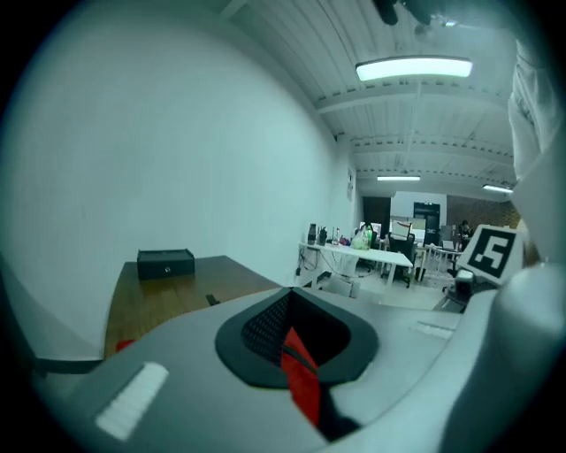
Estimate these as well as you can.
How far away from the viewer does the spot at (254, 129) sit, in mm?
about 882 millimetres

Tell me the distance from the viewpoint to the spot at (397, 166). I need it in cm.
about 295.1 centimetres

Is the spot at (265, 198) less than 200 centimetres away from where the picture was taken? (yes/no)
yes

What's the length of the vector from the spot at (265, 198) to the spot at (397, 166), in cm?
about 409.8 centimetres

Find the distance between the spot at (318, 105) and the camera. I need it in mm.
about 1549 millimetres

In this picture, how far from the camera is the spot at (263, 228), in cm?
about 109.4 centimetres

